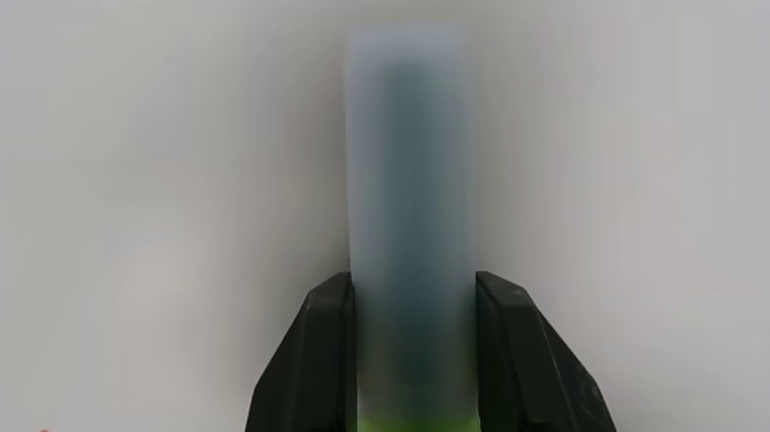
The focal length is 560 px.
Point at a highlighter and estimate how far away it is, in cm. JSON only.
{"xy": [407, 236], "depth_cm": 11.1}
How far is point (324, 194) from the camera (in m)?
0.145
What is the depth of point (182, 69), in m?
0.150
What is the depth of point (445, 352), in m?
0.109
